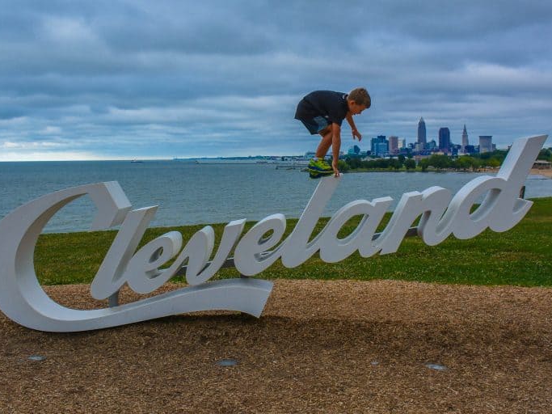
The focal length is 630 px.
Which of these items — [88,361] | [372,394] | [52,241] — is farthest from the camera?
[52,241]

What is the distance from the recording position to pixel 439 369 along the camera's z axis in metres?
7.84

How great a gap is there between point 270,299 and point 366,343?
2863 millimetres

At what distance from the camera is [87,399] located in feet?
22.7

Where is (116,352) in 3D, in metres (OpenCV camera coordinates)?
(-2.15, 1.97, 8.48)

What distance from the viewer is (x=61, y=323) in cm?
913

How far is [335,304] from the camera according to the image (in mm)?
10751

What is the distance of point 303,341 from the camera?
28.9ft

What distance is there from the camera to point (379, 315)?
10010 millimetres

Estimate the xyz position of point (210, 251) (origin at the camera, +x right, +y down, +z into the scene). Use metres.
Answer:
(-0.94, 0.63, 9.03)

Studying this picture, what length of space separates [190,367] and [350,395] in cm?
214

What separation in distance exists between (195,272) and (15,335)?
9.26 ft

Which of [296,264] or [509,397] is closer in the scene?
[509,397]

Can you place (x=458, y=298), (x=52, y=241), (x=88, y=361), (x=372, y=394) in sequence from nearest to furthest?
(x=372, y=394), (x=88, y=361), (x=458, y=298), (x=52, y=241)

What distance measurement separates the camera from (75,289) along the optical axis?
12.5 meters

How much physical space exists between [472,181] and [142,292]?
4914 millimetres

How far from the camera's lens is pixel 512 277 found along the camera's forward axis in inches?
554

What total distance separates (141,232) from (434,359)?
4418mm

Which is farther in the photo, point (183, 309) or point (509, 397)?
point (183, 309)

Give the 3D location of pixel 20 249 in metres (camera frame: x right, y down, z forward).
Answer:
(-3.72, 0.62, 9.10)

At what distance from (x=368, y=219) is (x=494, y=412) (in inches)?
122

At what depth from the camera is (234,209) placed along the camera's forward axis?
47.4m

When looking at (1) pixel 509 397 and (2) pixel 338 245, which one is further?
(2) pixel 338 245
